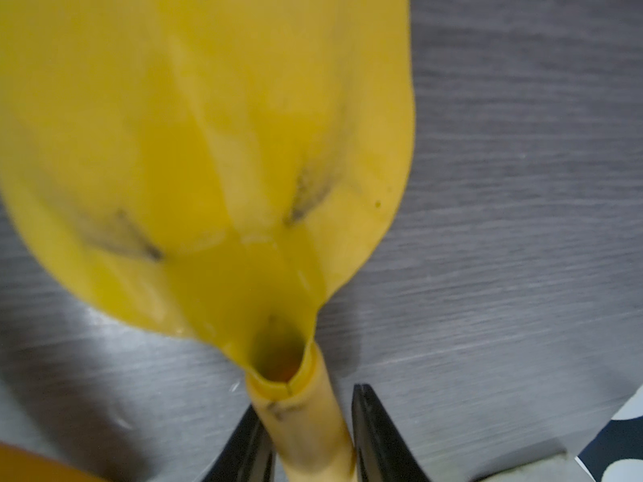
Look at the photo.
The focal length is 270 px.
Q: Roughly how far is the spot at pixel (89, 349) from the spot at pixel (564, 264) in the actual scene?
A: 15.7 cm
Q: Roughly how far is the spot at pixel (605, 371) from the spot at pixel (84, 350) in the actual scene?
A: 24.1 cm
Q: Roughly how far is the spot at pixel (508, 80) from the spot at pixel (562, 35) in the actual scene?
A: 1.4 cm
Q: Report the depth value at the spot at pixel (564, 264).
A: 10.0 cm
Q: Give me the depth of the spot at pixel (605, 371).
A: 15.1 cm
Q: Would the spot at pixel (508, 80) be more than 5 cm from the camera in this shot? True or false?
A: true
